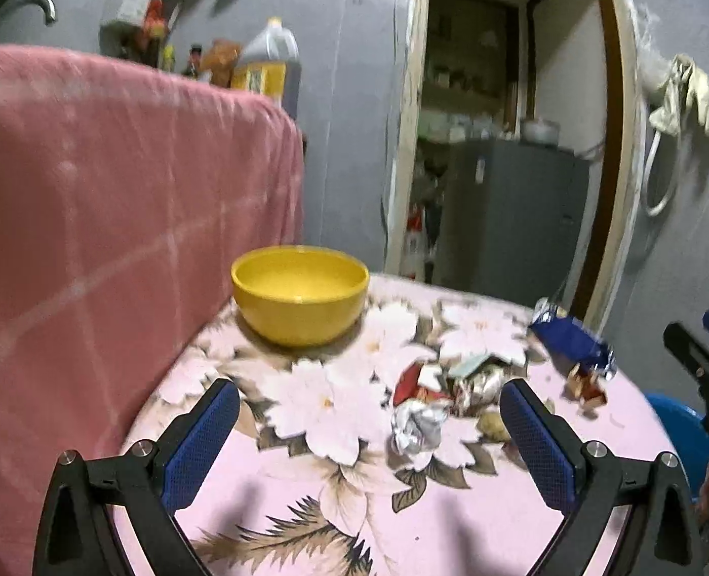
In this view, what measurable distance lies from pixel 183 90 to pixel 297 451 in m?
0.272

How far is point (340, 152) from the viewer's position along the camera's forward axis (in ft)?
2.173

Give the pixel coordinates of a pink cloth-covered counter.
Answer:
(86, 205)

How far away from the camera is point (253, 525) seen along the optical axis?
12.1 cm

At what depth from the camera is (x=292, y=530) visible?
0.122 metres

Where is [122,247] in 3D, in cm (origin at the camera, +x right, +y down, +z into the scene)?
(-14.9, -2.6, 15.7)

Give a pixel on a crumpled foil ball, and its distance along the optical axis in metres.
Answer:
[416,428], 0.185 metres

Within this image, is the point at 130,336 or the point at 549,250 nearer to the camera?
the point at 130,336

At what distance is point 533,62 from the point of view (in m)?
1.314

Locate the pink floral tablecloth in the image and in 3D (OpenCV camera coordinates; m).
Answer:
(314, 499), at (-0.023, 0.117, 0.143)

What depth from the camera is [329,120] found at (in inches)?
24.92

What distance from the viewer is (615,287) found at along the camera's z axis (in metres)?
0.736

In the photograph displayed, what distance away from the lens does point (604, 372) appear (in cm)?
21.0

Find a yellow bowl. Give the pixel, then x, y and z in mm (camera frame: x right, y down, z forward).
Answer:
(300, 301), at (-43, 11, 248)

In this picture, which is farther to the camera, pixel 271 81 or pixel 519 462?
pixel 271 81

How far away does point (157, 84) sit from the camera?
5.77 inches

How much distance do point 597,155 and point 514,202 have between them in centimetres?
49.1

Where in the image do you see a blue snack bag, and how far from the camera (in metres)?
(573,342), 0.252 metres

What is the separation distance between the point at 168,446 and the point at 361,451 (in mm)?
144

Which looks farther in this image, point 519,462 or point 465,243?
point 465,243

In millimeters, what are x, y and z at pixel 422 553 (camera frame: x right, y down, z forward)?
(33, 135, 113)

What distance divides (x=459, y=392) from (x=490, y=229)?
0.980 m
